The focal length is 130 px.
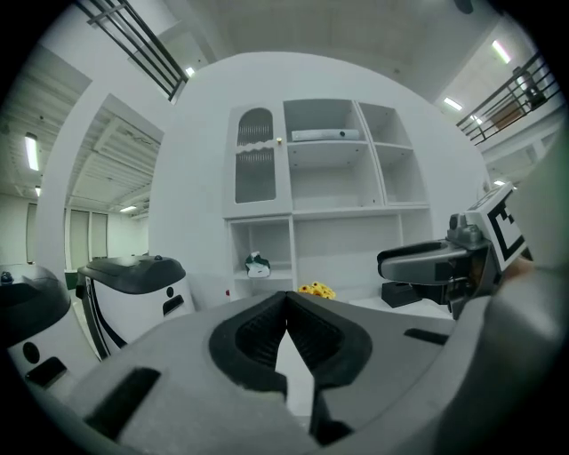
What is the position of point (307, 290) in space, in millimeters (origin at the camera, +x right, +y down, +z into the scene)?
(103, 292, 574)

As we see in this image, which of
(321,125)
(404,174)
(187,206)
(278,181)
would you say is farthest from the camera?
(187,206)

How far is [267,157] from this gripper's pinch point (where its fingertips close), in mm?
572

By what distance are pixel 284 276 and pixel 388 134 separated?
1069 millimetres

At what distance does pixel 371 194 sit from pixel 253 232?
67.1 centimetres

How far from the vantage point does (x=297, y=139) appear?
0.551 meters

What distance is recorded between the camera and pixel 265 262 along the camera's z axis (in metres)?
0.564

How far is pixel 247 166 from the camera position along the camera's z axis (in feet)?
1.835

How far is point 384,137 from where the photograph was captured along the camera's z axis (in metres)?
0.696

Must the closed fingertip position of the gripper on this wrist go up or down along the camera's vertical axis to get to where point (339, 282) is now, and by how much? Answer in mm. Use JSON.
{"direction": "down", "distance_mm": 280}

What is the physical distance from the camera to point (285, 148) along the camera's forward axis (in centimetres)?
54.2

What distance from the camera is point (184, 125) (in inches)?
38.53

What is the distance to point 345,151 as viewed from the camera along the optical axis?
59.7 cm

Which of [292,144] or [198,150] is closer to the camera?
[292,144]

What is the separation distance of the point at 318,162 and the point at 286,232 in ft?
1.462

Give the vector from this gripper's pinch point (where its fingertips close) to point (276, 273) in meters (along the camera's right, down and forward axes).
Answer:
(-0.045, 0.151, 0.452)

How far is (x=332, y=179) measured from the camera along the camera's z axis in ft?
2.516

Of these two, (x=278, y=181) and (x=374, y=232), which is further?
(x=374, y=232)

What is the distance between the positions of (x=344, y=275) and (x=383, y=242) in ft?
1.061

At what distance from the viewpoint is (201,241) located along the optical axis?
85.3 centimetres

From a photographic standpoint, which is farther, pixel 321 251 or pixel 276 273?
pixel 321 251

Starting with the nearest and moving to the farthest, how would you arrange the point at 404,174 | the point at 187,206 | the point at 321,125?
the point at 404,174, the point at 321,125, the point at 187,206

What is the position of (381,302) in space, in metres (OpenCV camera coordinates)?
(0.542, 0.427, 0.592)

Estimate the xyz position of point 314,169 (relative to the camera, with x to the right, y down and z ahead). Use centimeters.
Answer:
(18.3, -35.4, 78.3)

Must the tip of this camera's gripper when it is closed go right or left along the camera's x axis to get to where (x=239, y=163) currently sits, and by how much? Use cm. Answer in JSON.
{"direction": "left", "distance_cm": 21.4}

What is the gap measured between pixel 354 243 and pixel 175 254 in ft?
4.239

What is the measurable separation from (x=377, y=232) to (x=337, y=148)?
0.540m
